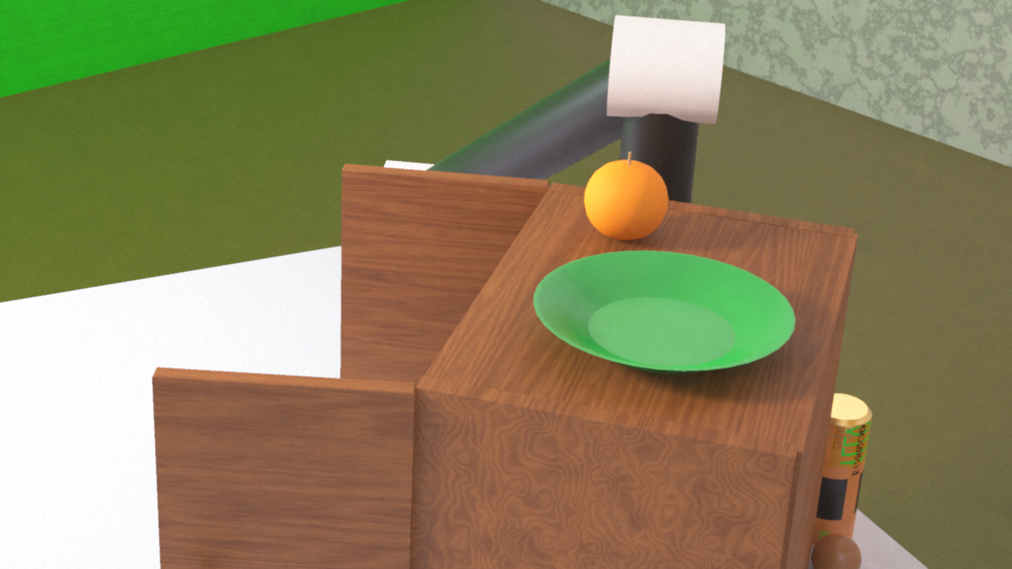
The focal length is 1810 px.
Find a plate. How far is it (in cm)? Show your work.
Pixel: (664, 310)
Opposite edges: (534, 301), (794, 323)
Apparent size = √((794 - 534)² + (323 - 301)²) = 261 px
True size ≈ 18.1 cm
Distance from the camera = focal length · true size / apparent size = 1810 · 18.1 / 261 = 125.5 cm
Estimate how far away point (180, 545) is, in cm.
125.2
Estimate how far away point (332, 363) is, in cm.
186.5
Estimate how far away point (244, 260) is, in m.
3.71
